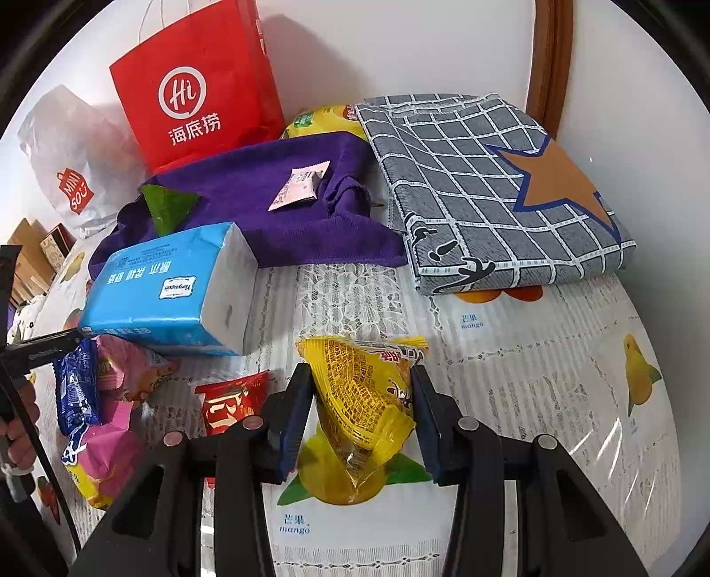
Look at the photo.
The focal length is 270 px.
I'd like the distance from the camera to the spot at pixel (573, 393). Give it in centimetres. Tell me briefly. 13.9 centimeters or so.
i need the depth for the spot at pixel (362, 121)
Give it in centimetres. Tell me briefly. 26.8 centimeters or so.
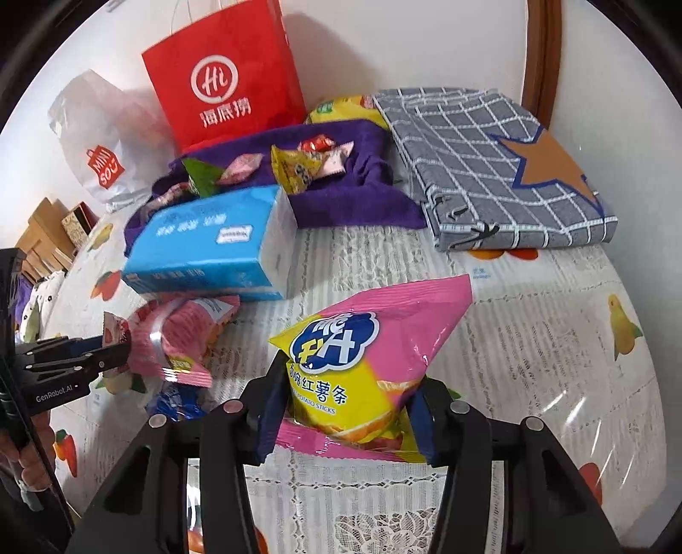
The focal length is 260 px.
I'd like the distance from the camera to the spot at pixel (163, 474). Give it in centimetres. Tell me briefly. 4.3 centimeters or so.
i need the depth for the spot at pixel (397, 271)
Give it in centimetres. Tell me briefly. 21.0 centimeters or so.
